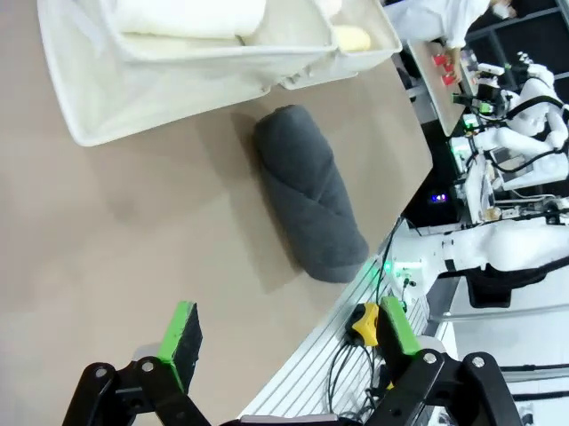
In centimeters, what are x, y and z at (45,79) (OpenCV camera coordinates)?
(-22.5, -13.1, 22.5)

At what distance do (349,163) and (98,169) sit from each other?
421 mm

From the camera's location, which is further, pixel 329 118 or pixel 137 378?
pixel 329 118

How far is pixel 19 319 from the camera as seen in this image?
0.617ft

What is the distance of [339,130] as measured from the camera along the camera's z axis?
0.556 meters

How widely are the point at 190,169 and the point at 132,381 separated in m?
0.270

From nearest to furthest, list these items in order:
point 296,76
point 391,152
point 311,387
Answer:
point 296,76, point 311,387, point 391,152

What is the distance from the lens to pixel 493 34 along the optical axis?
2.984m

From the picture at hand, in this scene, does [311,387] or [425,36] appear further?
[425,36]

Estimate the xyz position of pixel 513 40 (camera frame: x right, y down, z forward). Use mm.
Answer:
(2853, -2211, 2827)

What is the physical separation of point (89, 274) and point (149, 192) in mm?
100

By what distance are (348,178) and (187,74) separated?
1.240 ft

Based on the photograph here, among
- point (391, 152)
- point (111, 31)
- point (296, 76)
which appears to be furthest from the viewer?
point (391, 152)

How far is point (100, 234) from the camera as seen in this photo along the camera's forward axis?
25.5 centimetres

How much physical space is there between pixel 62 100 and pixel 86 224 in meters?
0.118

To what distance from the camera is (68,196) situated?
237mm

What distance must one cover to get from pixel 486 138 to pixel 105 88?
1919 mm

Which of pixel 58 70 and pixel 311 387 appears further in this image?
pixel 311 387

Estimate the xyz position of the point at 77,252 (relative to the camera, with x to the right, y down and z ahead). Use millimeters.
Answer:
(-177, 30, 237)

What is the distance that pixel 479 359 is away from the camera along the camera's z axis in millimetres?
86

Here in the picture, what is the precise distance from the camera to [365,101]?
65.9 cm

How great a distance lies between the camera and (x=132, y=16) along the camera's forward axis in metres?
0.261

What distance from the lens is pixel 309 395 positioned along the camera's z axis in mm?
606
